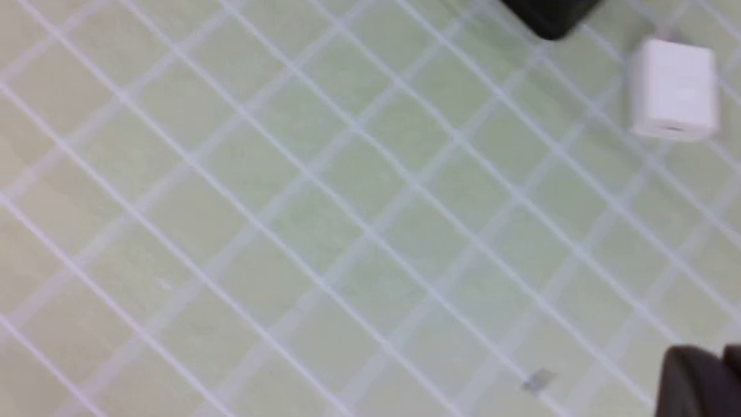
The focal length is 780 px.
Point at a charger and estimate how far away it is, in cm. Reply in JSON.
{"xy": [673, 89], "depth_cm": 47.5}
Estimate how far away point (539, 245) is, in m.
0.456
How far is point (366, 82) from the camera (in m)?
0.458
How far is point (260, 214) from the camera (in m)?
0.423
